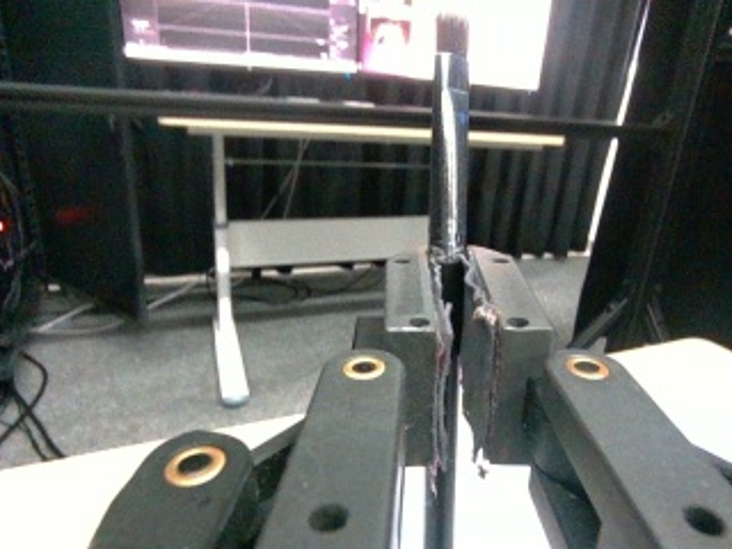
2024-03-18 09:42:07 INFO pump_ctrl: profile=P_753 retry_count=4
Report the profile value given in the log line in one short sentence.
The profile value is P_753.
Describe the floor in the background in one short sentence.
The floor is grey and looks carpeted.
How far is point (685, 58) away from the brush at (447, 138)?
Roughly 145 centimetres.
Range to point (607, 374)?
Roughly 7 centimetres.
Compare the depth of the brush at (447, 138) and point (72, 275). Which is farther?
Point (72, 275).
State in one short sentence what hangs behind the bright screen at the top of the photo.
Dark curtains hang behind the bright screen.
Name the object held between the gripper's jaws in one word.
Brush
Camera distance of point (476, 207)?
Roughly 234 centimetres.
